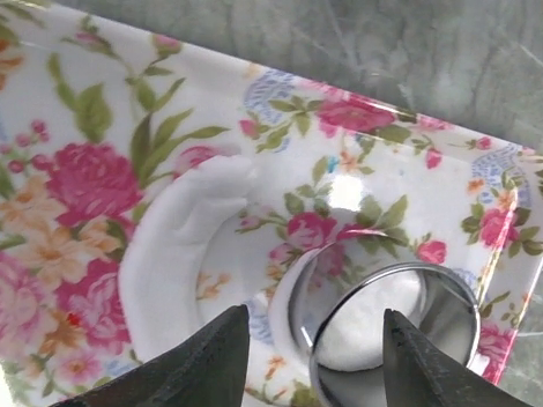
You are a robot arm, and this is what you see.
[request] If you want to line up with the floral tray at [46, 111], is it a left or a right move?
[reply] left
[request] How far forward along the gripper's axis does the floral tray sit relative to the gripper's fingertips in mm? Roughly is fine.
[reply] about 40mm
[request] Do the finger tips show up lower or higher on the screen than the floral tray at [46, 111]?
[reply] lower
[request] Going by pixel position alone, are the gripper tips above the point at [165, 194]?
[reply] no
